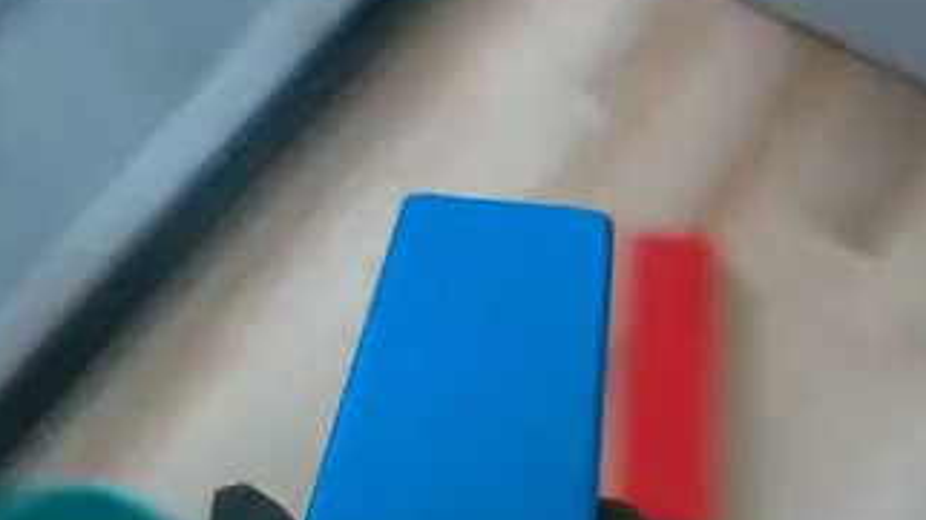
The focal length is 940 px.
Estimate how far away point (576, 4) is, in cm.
34.0
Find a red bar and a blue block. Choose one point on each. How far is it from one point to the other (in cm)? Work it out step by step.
Red bar: at (671, 340), depth: about 27.2 cm
Blue block: at (455, 495), depth: about 9.4 cm
Gap in the image plane: about 6.3 cm
Depth gap = 27.2 - 9.4 = 17.8 cm
Distance = sqrt(gap in the image plane^2 + depth gap^2) = sqrt(6.3^2 + 17.8^2) = 18.9 cm
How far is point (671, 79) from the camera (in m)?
0.322
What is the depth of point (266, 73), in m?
0.338
